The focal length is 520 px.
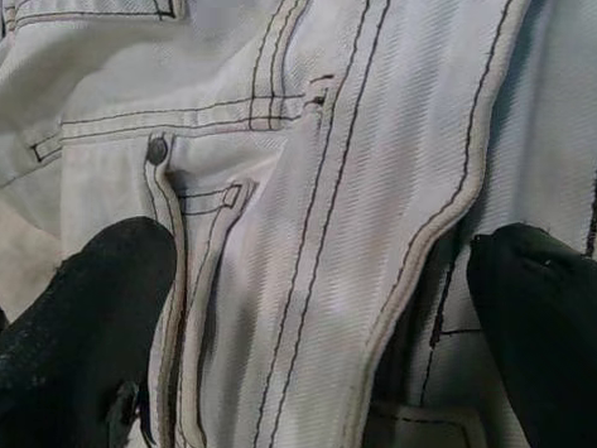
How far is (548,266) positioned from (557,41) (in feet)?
0.129

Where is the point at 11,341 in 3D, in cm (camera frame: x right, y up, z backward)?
(-3.5, -1.4, -6.2)

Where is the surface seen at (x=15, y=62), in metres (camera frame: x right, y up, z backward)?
(-0.095, 0.055, -0.167)

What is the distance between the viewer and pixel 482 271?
0.304ft

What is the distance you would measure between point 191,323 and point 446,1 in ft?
0.301

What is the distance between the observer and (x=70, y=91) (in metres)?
0.173

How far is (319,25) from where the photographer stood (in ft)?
0.386

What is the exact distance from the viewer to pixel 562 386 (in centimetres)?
7.4

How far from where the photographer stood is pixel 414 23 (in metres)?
0.094

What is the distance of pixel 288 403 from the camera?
9.9 centimetres

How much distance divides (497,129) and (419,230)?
2.4 cm

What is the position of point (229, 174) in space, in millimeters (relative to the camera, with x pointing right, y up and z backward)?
(-19, 13, -137)

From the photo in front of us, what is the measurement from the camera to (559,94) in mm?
89

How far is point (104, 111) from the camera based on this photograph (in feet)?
0.549

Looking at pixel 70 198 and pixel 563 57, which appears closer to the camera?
pixel 563 57

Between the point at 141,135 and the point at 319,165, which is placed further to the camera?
the point at 141,135

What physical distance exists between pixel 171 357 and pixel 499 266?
3.56 inches

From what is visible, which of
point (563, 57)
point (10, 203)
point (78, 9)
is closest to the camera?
point (563, 57)

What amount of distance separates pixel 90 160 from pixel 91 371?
0.124 meters

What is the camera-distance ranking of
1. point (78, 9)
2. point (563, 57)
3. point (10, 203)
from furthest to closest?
point (10, 203), point (78, 9), point (563, 57)

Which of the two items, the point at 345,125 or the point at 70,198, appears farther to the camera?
the point at 70,198

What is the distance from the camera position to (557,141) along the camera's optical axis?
0.295 ft

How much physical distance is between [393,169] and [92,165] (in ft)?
0.386
